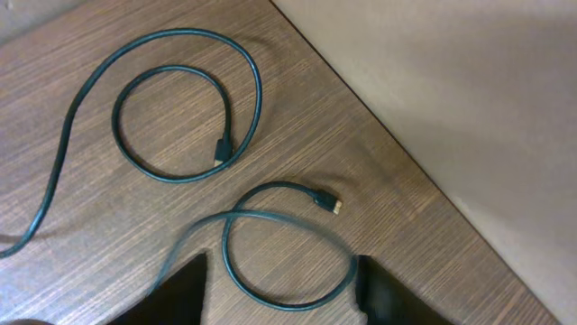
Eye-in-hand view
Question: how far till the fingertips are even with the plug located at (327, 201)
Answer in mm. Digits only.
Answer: 164

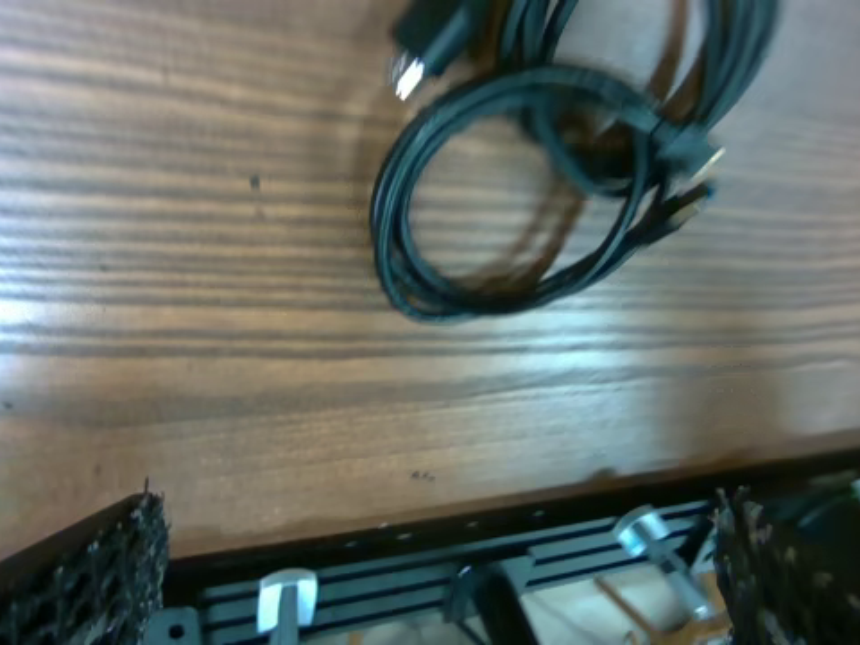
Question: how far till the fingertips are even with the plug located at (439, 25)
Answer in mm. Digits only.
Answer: 119

